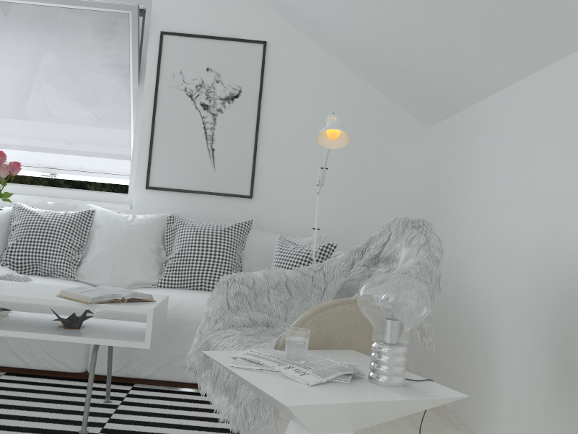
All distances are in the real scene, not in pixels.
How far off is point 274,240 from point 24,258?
147cm

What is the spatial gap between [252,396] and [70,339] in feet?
2.94

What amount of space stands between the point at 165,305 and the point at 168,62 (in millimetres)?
2021

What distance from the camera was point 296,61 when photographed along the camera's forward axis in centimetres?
433

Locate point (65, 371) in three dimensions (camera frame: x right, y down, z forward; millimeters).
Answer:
(-1123, 776, 3189)

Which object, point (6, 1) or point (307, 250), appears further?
point (6, 1)

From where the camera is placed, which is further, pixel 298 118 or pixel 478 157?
pixel 298 118

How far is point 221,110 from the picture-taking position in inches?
169

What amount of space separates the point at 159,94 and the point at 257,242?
49.9 inches

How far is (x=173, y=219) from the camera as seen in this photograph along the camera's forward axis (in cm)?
393

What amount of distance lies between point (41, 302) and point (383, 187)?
2.52m

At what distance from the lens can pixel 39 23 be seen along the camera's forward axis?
13.8ft

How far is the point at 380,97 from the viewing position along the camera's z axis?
436 cm

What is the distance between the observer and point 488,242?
10.2 ft

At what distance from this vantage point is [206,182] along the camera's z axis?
4285 millimetres

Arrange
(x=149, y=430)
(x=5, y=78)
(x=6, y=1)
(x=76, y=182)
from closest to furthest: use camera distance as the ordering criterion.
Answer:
(x=149, y=430) → (x=6, y=1) → (x=5, y=78) → (x=76, y=182)

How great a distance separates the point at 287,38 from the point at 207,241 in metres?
1.55

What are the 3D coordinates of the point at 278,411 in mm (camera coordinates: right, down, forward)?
(-53, 926, 3076)

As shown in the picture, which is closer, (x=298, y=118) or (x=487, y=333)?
(x=487, y=333)

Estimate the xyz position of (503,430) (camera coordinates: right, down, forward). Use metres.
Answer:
(0.90, 0.89, 2.75)

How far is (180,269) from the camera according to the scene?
367 cm

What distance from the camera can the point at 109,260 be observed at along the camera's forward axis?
367 cm

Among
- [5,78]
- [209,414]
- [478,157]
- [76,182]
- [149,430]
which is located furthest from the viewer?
[76,182]
